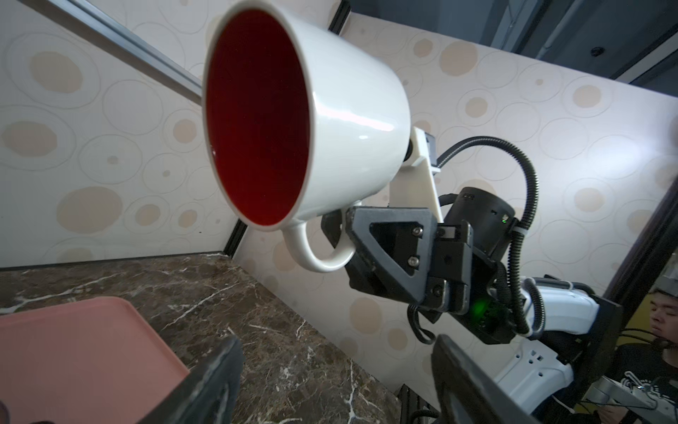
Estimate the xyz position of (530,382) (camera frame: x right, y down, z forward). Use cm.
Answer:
(30.0, 24.6, 36.4)

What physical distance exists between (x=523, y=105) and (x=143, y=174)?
0.993 metres

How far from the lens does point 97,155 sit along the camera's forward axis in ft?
1.549

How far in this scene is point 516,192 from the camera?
642 millimetres

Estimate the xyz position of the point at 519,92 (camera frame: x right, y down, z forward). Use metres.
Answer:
(0.509, -0.308, 0.656)

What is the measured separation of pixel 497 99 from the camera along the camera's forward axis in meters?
0.673

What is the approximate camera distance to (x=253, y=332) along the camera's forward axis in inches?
22.37

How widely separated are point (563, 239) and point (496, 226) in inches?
22.14

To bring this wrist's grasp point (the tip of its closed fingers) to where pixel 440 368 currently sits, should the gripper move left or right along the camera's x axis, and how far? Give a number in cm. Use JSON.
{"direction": "right", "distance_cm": 3.8}

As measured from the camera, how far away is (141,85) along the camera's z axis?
0.475m

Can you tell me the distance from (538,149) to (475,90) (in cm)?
23.0

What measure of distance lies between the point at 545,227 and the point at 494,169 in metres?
0.186

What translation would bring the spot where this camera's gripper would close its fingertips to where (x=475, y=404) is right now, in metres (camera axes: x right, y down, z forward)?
(0.039, 0.000, -0.029)

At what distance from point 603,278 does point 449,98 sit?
57.7 cm

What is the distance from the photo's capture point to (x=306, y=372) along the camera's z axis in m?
0.537

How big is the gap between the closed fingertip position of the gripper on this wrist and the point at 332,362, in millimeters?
605

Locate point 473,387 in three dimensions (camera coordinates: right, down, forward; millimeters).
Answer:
(39, 47, 67)

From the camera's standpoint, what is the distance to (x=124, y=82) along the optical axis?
1.485 feet

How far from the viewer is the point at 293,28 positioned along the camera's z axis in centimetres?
7.9

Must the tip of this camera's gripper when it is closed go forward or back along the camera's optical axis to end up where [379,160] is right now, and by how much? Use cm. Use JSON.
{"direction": "forward", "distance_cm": 2.1}

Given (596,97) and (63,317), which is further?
(596,97)

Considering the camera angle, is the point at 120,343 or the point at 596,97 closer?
the point at 120,343

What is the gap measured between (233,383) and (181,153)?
0.664 m

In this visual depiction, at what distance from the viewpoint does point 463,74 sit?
0.705 m

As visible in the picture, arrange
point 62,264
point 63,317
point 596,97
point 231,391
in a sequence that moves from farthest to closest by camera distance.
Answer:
point 596,97 → point 62,264 → point 63,317 → point 231,391

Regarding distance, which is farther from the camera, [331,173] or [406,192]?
[406,192]

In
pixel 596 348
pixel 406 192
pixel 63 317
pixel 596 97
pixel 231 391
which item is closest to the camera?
pixel 231 391
